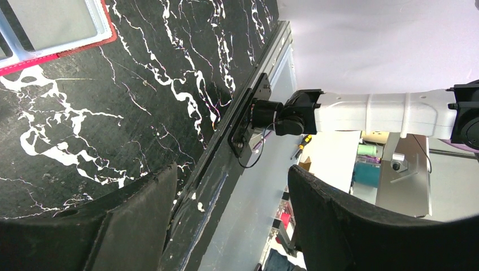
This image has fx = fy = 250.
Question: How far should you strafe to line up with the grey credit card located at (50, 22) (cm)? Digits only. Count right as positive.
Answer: -13.3

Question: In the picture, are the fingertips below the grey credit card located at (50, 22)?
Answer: yes

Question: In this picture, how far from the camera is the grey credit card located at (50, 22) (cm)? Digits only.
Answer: 17.7

